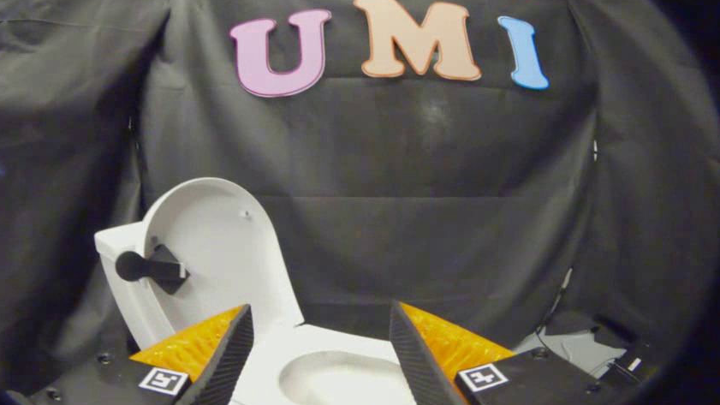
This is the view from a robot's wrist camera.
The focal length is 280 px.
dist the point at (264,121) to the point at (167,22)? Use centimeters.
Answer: 64.7 cm
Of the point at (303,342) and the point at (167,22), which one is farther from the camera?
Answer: the point at (167,22)
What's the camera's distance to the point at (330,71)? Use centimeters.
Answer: 66.8 cm
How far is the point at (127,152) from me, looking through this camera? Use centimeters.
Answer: 62.5 cm
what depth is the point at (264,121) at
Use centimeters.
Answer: 72.1 cm
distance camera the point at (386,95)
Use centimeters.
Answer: 68.7 cm
